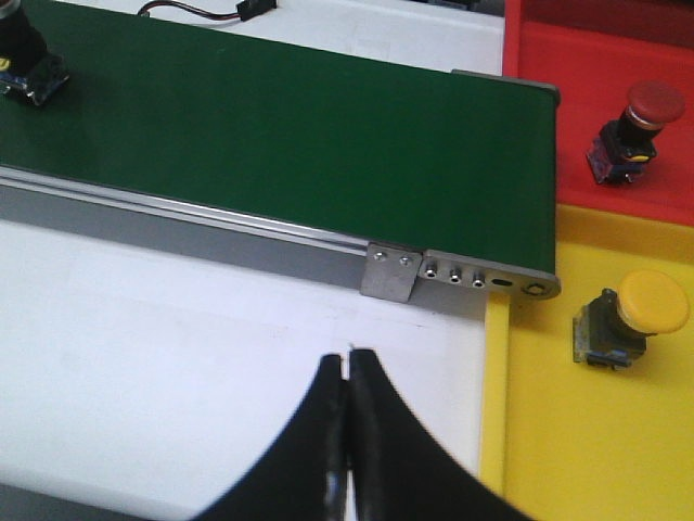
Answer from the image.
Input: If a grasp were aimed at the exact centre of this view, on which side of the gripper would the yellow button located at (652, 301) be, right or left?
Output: Right
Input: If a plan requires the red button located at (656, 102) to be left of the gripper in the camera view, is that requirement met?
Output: No
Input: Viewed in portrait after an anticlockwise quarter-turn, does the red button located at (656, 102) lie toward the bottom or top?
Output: Top
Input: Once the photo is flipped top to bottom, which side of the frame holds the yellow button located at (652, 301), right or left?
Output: Right
